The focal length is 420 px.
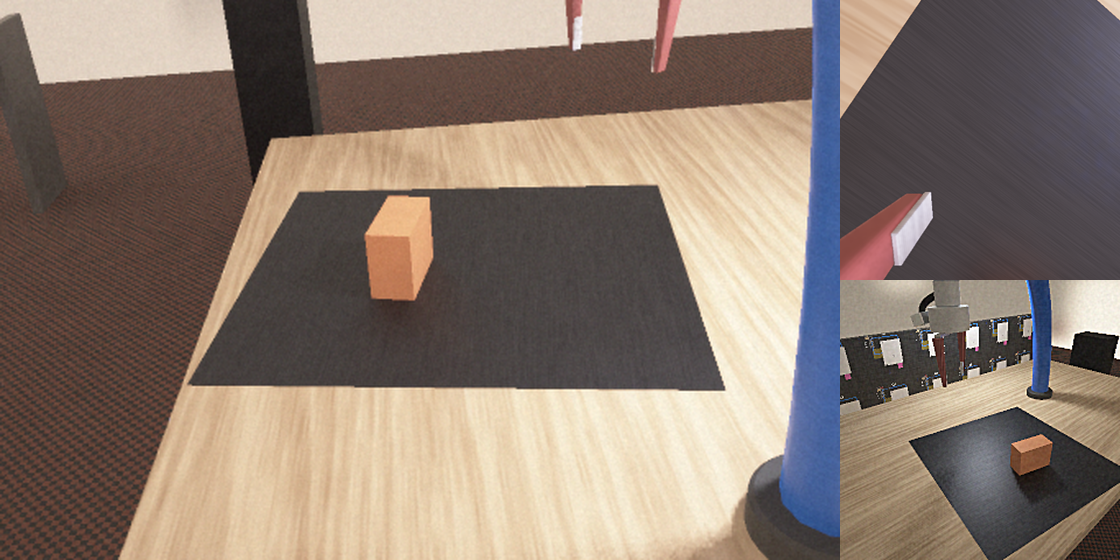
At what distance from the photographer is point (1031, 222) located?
0.304 meters

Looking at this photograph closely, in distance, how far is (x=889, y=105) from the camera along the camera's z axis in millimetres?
299

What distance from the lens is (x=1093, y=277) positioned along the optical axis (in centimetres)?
30.7

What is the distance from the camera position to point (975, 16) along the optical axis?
0.894ft

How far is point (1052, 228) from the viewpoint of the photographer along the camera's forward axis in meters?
0.302
